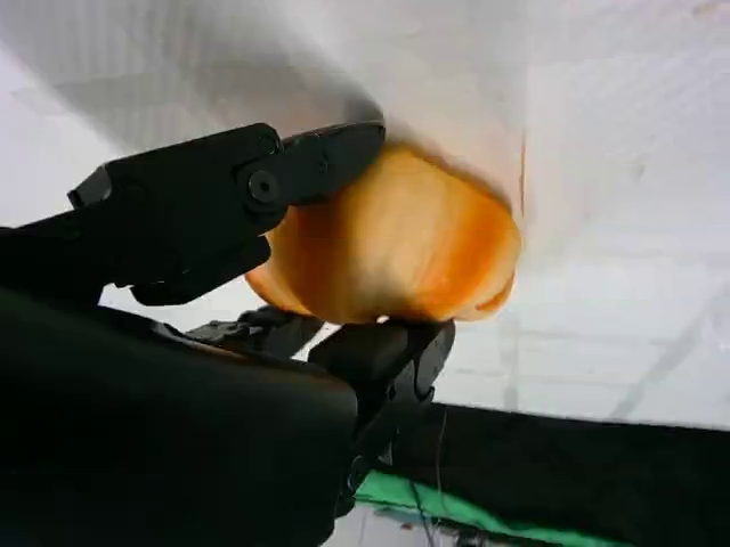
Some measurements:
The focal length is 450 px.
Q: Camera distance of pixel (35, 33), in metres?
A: Somewhere near 0.126 m.
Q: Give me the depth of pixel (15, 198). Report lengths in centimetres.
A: 22.0 cm.
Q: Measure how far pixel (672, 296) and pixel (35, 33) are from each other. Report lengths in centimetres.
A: That's roughly 24.6 cm.
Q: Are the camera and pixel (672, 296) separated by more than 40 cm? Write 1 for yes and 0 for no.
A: 0
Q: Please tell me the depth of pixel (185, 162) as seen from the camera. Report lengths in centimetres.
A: That's 7.3 cm.
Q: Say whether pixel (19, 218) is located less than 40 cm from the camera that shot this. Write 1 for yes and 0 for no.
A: 1
